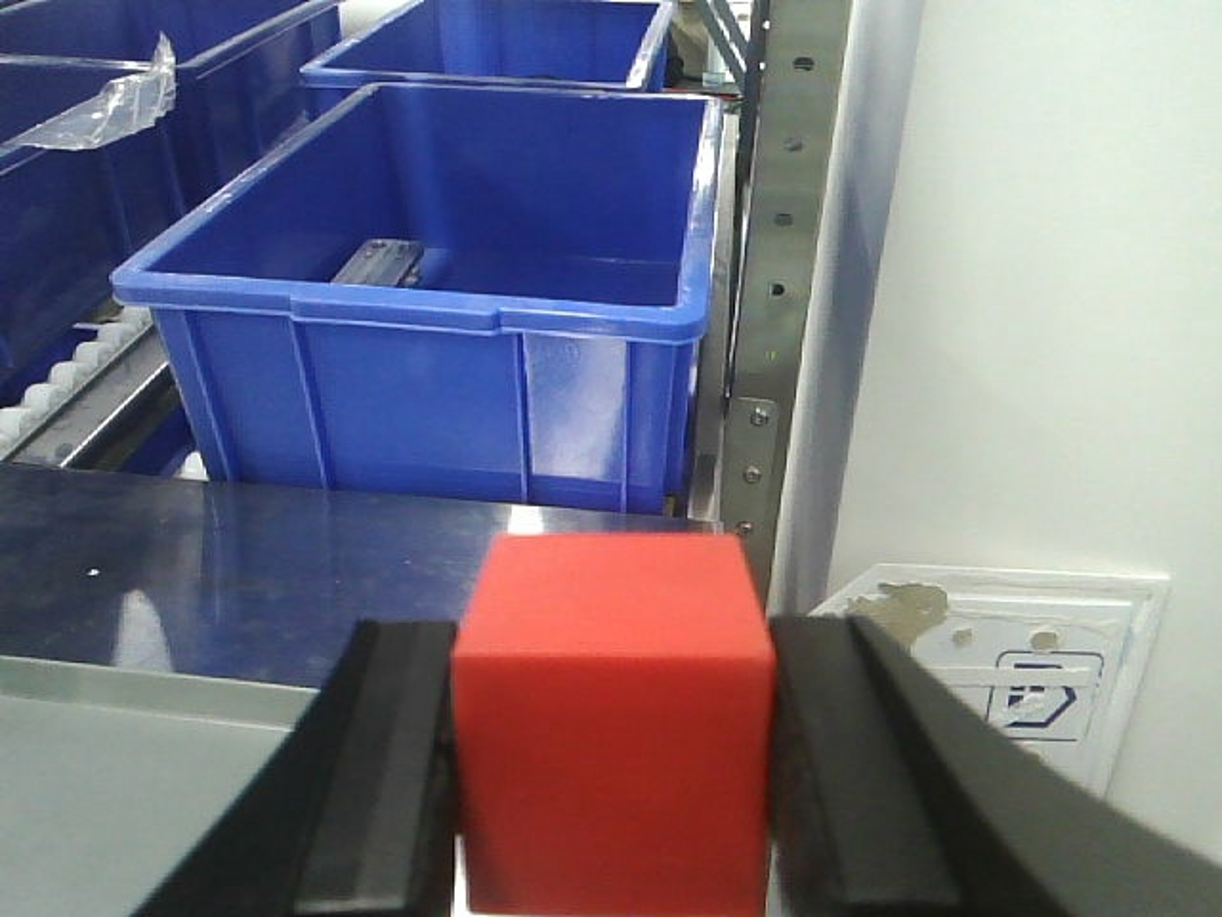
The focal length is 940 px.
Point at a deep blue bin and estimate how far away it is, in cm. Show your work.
Location: (527, 373)
Edge pixels: (119, 269), (706, 306)
Size in pixels = √((706 − 119)² + (306 − 269)²) = 588 px
True size ≈ 34.9 cm
Distance from the camera = focal length × true size / size in pixels = 940 × 34.9 / 588 = 55.8 cm
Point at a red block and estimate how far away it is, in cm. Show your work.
Location: (613, 654)
Edge pixels: (457, 725), (768, 725)
Size in pixels = 768 − 457 = 311 px
True size ≈ 3.0 cm
Distance from the camera = focal length × true size / size in pixels = 940 × 3.0 / 311 = 9.1 cm
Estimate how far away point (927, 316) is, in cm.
76.0
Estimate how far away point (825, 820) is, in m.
0.076
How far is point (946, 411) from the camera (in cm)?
78.9
